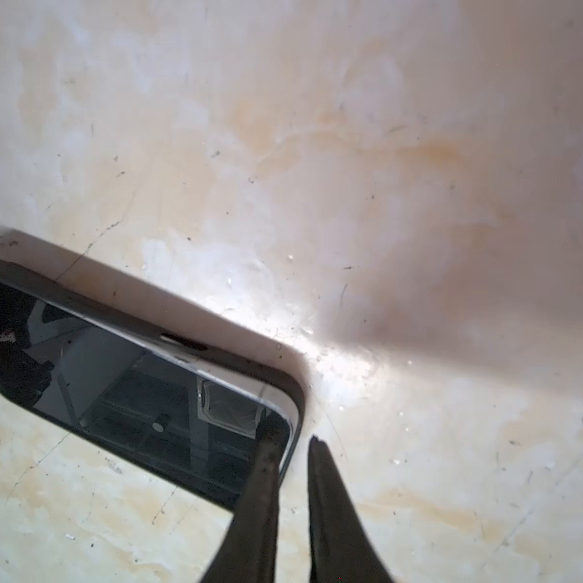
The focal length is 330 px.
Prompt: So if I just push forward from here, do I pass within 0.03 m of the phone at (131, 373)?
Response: no

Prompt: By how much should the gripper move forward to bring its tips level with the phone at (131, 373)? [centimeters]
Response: 5 cm

